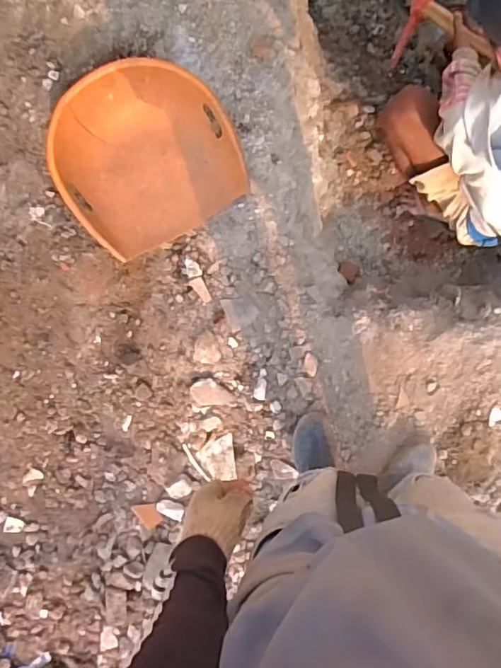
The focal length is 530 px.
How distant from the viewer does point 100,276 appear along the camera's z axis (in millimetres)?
1351

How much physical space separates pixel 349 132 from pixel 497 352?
813mm

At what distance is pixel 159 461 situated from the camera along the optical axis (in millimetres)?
1328

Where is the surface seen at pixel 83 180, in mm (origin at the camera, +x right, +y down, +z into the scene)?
(-411, -379, 1299)

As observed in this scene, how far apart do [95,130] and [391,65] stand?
950mm

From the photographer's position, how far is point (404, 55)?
5.386 feet

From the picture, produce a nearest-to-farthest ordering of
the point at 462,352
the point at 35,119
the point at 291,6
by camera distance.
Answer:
1. the point at 462,352
2. the point at 35,119
3. the point at 291,6

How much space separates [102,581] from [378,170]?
1.378m

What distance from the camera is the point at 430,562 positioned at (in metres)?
0.362

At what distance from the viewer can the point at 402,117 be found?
1.201 m

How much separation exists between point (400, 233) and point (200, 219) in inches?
25.19

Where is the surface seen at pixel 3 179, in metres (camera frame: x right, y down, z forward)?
(-0.662, -0.415, 1.415)

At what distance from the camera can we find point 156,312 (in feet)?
4.411

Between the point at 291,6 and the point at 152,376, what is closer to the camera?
the point at 152,376

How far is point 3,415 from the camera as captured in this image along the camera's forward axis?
53.46 inches

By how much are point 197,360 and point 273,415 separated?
0.765 ft

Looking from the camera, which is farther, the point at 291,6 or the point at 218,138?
the point at 291,6

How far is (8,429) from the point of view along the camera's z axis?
1.354m

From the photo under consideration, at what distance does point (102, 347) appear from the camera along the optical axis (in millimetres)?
1361

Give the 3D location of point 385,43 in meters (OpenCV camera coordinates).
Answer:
(0.425, -0.915, 1.661)

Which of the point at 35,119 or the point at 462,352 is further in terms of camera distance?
the point at 35,119

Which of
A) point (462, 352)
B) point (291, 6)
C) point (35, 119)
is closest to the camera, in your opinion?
point (462, 352)

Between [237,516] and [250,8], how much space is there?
131.1 centimetres
